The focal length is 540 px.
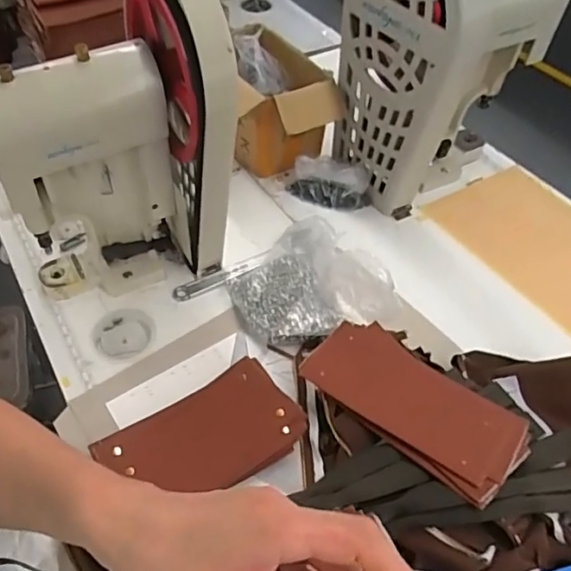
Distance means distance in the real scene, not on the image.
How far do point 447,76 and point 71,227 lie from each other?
26.41 inches

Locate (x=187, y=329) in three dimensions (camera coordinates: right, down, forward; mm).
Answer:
(-165, 73, 883)

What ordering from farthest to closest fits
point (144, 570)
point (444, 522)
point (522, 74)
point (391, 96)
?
point (522, 74), point (391, 96), point (444, 522), point (144, 570)

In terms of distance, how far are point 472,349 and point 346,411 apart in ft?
0.74

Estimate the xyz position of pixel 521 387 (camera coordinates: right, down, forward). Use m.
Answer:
(0.320, 0.143, 0.806)

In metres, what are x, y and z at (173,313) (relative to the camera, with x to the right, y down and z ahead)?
(-0.193, 0.047, 0.903)

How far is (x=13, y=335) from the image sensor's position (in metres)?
1.15

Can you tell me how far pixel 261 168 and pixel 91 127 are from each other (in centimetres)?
49.9

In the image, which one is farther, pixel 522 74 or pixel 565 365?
pixel 522 74

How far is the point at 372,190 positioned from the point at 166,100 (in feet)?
1.52

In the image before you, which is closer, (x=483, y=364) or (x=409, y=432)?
(x=409, y=432)

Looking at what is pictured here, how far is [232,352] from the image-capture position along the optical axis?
0.85 meters

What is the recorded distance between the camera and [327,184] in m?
1.07

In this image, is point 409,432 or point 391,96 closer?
point 409,432

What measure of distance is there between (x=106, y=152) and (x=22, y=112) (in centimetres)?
11.5

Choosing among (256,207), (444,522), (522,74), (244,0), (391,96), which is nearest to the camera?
(444,522)

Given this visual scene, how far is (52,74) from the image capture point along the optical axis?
0.68 m

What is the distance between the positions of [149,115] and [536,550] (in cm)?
70.4

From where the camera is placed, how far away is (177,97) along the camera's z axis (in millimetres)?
739

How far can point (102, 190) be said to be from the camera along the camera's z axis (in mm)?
824

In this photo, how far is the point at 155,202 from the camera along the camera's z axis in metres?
0.85

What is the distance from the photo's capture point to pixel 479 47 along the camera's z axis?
0.89 meters

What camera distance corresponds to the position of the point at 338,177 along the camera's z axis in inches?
41.72
